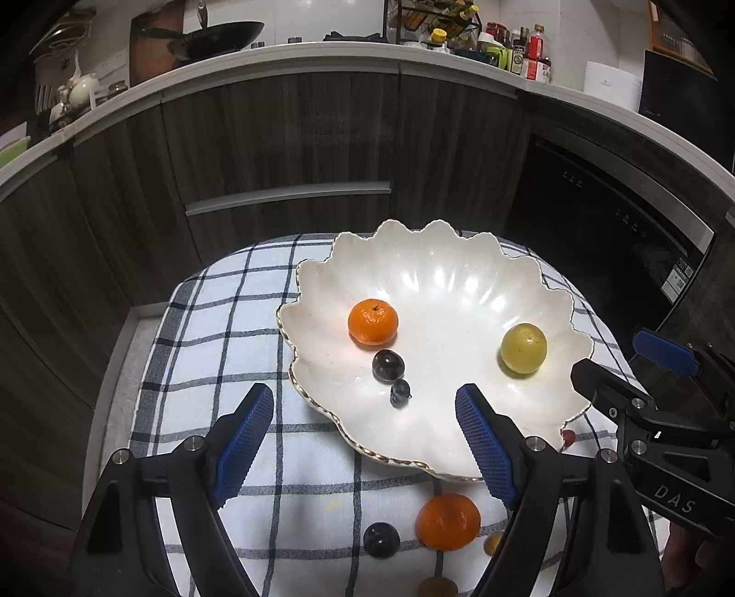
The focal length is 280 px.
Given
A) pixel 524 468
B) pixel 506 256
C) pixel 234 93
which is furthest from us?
pixel 234 93

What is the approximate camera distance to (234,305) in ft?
0.993

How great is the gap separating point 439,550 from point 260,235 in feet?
2.659

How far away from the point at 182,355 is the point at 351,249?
214mm

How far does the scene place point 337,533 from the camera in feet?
0.514

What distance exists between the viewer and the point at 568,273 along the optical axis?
59.7 centimetres

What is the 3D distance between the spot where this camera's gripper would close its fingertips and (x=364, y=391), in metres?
0.108

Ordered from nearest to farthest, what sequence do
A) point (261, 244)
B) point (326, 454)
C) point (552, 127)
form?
point (326, 454), point (261, 244), point (552, 127)

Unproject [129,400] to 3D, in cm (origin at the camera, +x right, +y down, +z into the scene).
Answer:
(-76.9, 28.6, 65.1)

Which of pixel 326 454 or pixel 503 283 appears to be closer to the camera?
pixel 326 454

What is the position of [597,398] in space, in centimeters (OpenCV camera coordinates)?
(10.8, 4.0, 9.3)

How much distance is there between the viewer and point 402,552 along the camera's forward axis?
0.146 metres

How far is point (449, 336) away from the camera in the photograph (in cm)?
28.2

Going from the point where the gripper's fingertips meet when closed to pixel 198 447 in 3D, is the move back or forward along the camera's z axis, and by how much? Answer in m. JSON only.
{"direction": "back", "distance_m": 0.062}

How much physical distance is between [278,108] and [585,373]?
0.723 meters

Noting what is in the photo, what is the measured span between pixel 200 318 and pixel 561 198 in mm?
807

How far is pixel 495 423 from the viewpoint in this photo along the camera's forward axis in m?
0.083

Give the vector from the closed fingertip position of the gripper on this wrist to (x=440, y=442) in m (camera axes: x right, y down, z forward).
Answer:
(0.061, 0.069, 0.073)

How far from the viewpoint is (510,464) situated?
0.214 ft

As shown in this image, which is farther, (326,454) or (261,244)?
(261,244)

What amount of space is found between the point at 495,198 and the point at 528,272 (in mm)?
650

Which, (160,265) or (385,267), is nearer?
(385,267)

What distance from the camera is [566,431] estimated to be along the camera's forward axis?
0.639 ft

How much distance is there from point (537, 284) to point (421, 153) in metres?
0.558

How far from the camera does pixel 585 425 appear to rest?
0.672 feet

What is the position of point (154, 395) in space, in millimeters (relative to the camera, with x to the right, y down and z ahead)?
(-205, 81, 211)

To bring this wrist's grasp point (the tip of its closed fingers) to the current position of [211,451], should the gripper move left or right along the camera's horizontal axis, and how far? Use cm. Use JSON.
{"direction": "left", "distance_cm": 4.5}
